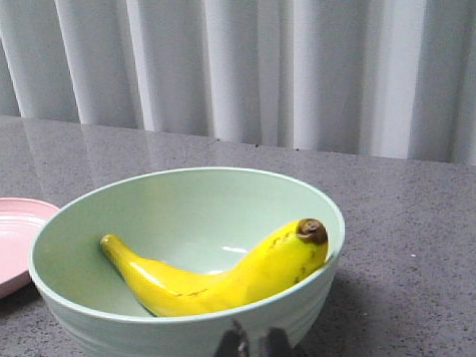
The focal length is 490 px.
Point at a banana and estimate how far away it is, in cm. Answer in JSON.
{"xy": [292, 251], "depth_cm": 27.0}
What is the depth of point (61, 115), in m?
0.924
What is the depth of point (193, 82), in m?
0.779
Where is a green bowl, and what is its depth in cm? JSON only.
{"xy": [196, 220], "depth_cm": 40.8}
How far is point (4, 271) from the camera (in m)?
0.449
